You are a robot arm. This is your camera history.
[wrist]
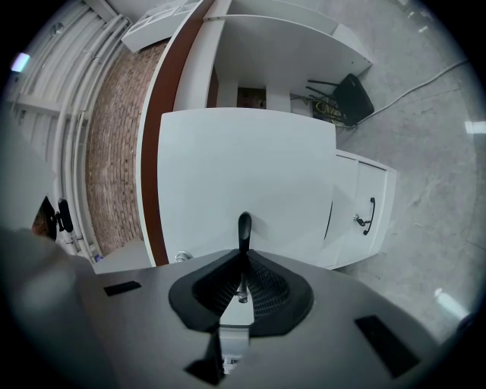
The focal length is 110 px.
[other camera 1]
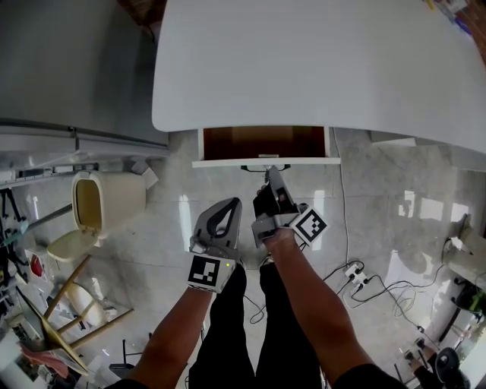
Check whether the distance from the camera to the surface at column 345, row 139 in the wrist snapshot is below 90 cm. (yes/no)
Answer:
yes
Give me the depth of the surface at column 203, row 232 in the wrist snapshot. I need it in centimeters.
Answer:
approx. 9.6 cm
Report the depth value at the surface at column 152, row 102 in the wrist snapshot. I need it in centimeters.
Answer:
approx. 13.5 cm
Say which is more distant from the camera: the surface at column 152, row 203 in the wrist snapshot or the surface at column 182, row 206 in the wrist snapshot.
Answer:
the surface at column 152, row 203 in the wrist snapshot
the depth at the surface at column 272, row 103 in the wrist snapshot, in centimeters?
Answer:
approx. 53.0 cm
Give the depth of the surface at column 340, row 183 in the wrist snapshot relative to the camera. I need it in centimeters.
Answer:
approx. 20.4 cm
